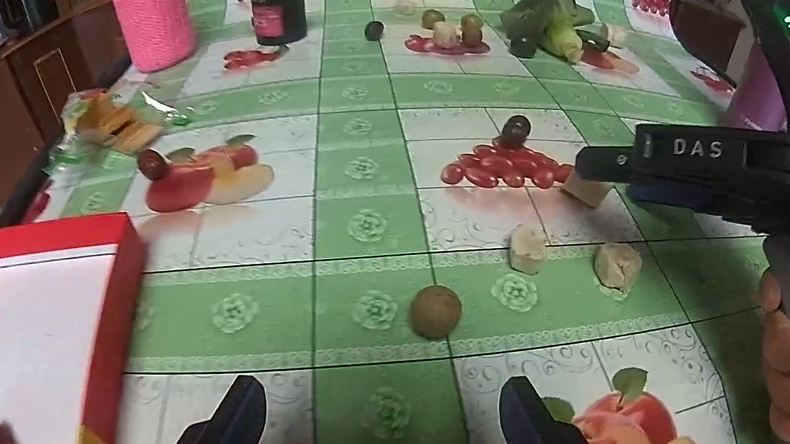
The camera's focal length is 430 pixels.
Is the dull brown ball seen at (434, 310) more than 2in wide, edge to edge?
No.

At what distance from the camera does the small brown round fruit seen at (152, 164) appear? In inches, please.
About 9.7in.

